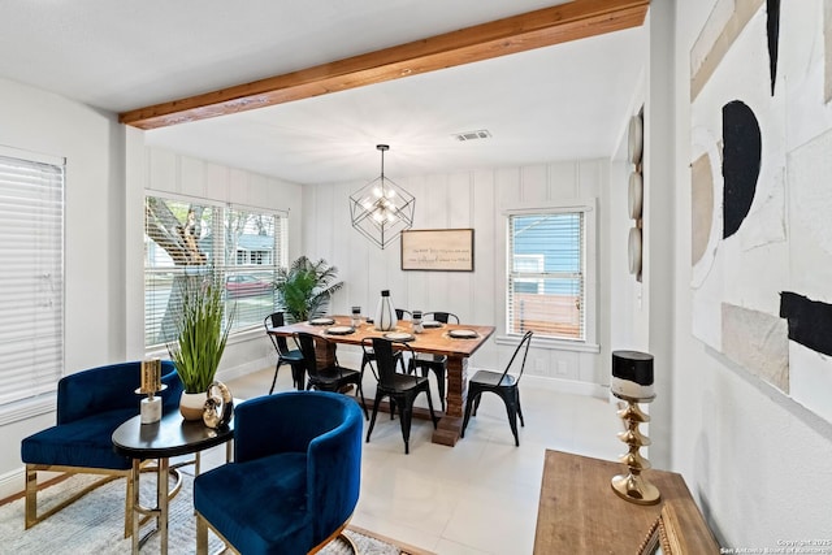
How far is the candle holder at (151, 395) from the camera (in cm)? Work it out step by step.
Edges: (146, 359), (154, 423)
True size ≈ 32.8 cm
Apparent size = √((154 − 146)² + (423 − 359)²) = 64 px
Focal length ≈ 370 px
Depth = focal length × true size ÷ apparent size = 370 × 32.8 ÷ 64 = 189.6 cm
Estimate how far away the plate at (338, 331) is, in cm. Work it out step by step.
Edges: (325, 330), (355, 330)
True size ≈ 28.0 cm
Apparent size = 355 − 325 = 30 px
Depth = focal length × true size ÷ apparent size = 370 × 28.0 ÷ 30 = 345.3 cm
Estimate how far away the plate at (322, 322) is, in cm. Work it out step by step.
Edges: (309, 322), (334, 321)
True size ≈ 28.1 cm
Apparent size = √((334 − 309)² + (322 − 321)²) = 25 px
Depth = focal length × true size ÷ apparent size = 370 × 28.1 ÷ 25 = 415.9 cm
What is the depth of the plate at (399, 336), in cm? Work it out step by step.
Edges: (384, 335), (414, 338)
True size ≈ 27.0 cm
Apparent size = √((414 − 384)² + (338 − 335)²) = 30 px
Depth = focal length × true size ÷ apparent size = 370 × 27.0 ÷ 30 = 333.0 cm
